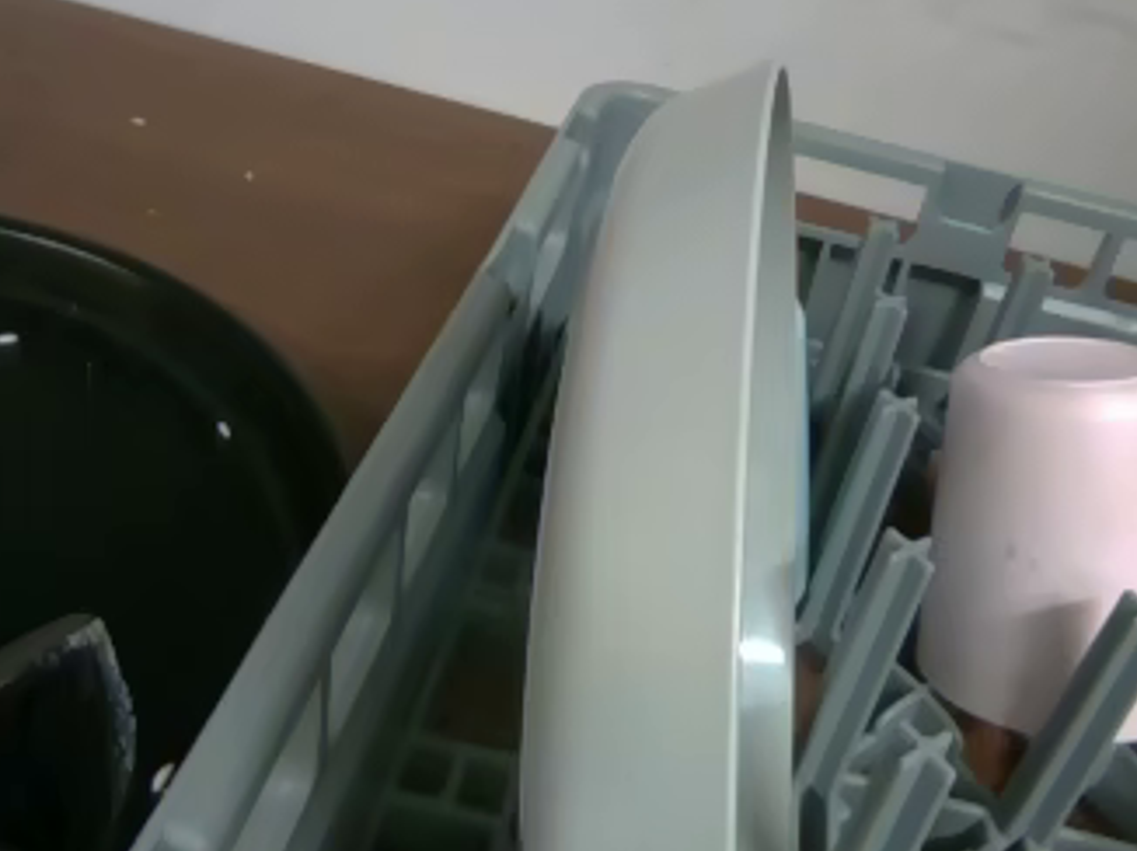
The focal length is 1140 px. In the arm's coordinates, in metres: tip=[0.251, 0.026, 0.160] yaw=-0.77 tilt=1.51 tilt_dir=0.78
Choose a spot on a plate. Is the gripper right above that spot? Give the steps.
Plate: pixel (688, 479)
Where the gripper would land: (648, 710)
Gap right in the picture ≈ 0.001 m
Gap up in the picture ≈ 0.016 m
Picture right, in the arm's axes = (cos(yaw), sin(yaw)) = (cos(-0.77), sin(-0.77)) = (0.718, -0.696)
Picture up, in the arm's axes = (-sin(yaw), cos(yaw)) = (0.696, 0.718)
Move = gap right × picture right + gap up × picture up = 0.001 × (0.718, -0.696) + 0.016 × (0.696, 0.718) = (0.012, 0.011) m
Target = tip + move = (0.251, 0.026) + (0.012, 0.011) = (0.263, 0.037) m
Length of the move = √(0.012² + 0.011²) = 0.016 m
Lined up (within 0.02 m)? 0.016 < 0.02, so yes
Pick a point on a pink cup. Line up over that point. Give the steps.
Pink cup: pixel (1062, 528)
Where the gripper would land: (648, 710)
Gap right in the picture ≈ 0.114 m
Gap up in the picture ≈ 0.140 m
Picture right, in the arm's axes = (cos(yaw), sin(yaw)) = (cos(-0.77), sin(-0.77)) = (0.718, -0.696)
Picture up, in the arm's axes = (-sin(yaw), cos(yaw)) = (0.696, 0.718)
Move = gap right × picture right + gap up × picture up = 0.114 × (0.718, -0.696) + 0.140 × (0.696, 0.718) = (0.179, 0.021) m
Target = tip + move = (0.251, 0.026) + (0.179, 0.021) = (0.430, 0.047) m
Length of the move = √(0.179² + 0.021²) = 0.180 m
Lined up to begin with (within 0.02 m)? 0.180 ≥ 0.02, so no
